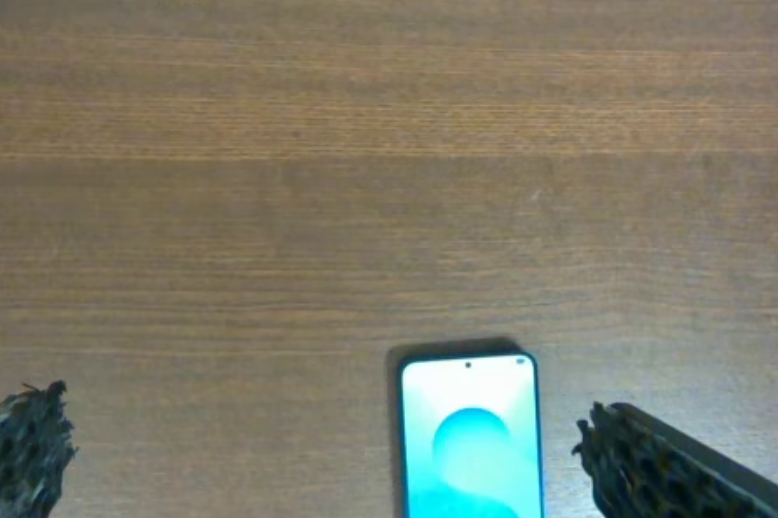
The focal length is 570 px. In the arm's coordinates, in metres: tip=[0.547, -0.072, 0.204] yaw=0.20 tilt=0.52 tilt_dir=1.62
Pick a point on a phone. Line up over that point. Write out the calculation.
Phone: pixel (470, 442)
Spot straight below the gripper: (301, 311)
Error right in the image: about 0.089 m
Error up in the image: about -0.068 m
Image right, in the arm's axes = (cos(yaw), sin(yaw)) = (cos(0.20), sin(0.20)) = (0.980, 0.199)
Image up, in the arm's axes = (-sin(yaw), cos(yaw)) = (-0.199, 0.980)
Move = error right * image right + error up * image up = 0.089 * (0.980, 0.199) + (-0.068) * (-0.199, 0.980) = (0.101, -0.049) m
Goal = tip + move = (0.547, -0.072) + (0.101, -0.049) = (0.648, -0.121) m
Distance to move = sqrt(0.101^2 + (-0.049)^2) = 0.112 m
Lined up before moving (within 0.02 m)? 0.112 >= 0.02, so no
